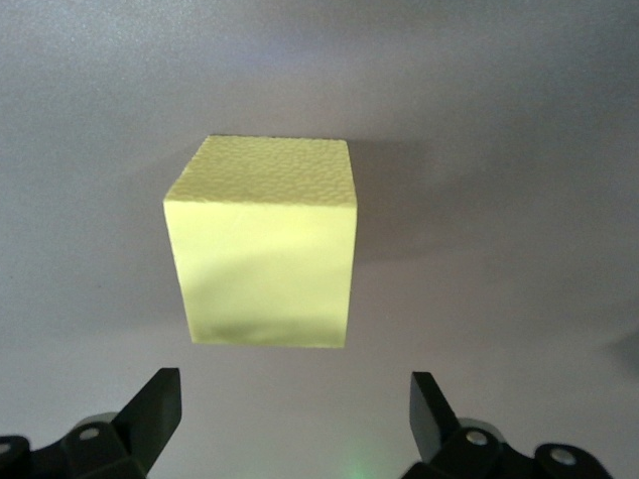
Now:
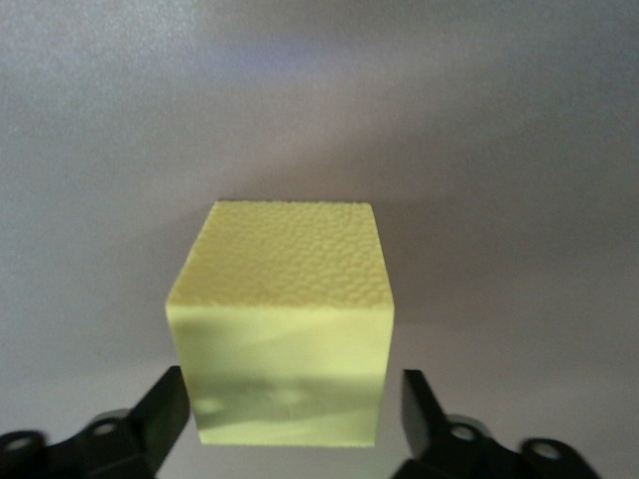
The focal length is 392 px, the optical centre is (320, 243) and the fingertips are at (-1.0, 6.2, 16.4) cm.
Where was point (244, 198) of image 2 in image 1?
[234, 133]
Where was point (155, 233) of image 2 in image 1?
[153, 166]
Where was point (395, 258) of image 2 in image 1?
[366, 192]
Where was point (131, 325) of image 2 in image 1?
[130, 255]
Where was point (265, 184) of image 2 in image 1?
[254, 120]
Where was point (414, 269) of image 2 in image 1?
[386, 204]
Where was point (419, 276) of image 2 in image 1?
[390, 211]
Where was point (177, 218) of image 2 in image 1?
[173, 152]
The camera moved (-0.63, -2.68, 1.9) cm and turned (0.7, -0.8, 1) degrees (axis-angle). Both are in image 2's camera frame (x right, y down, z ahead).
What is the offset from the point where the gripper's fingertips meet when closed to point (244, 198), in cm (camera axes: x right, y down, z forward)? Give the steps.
In image 1: (234, 133)
Lens distortion: small
With the camera's turn undone = (234, 133) rotated by (-0.7, 0.8, -1) degrees = (238, 140)
Disparity in y = 140 - 198 = -58 px
Pixels from centre = 140 - 243 = -103 px
Depth = (focal length * move down - pixels from centre * move ahead) / disparity = (392 * (-2.68) - (-103) * 1.9) / (-58) = (-1050.56 - (-195.7)) / (-58) = -854.86 / (-58) = 14.7 cm
Right of the camera = (x - centre x) * depth / focal length = (244 - 320) * 14.7 / 392 = -2.9 cm
Down from the camera = (y - centre y) * depth / focal length = (198 - 243) * 14.7 / 392 = -1.7 cm
From the fingertips = (right, down, depth) - fingertips = (-2.9, -1.7, 14.7) - (-1.0, 6.2, 16.4) = (-1.9, -7.9, -1.7) cm
If I closed now, would that point be between the fingertips? no
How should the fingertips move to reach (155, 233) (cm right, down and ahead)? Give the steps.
In image 1: (153, 166)
Lens distortion: small
With the camera's turn undone = (153, 166) rotated by (-0.7, 0.8, -1) degrees = (159, 174)
Disparity in y = 174 - 233 = -59 px
Pixels from centre = 174 - 243 = -69 px
Depth = (focal length * move down - pixels from centre * move ahead) / disparity = (392 * (-2.68) - (-69) * 1.9) / (-59) = (-1050.56 - (-131.1)) / (-59) = -919.46 / (-59) = 15.6 cm
Right of the camera = (x - centre x) * depth / focal length = (155 - 320) * 15.6 / 392 = -6.6 cm
Down from the camera = (y - centre y) * depth / focal length = (233 - 243) * 15.6 / 392 = -0.4 cm
From the fingertips = (right, down, depth) - fingertips = (-6.6, -0.4, 15.6) - (-1.0, 6.2, 16.4) = (-5.6, -6.6, -0.8) cm
If I closed now, would that point be between the fingertips? no
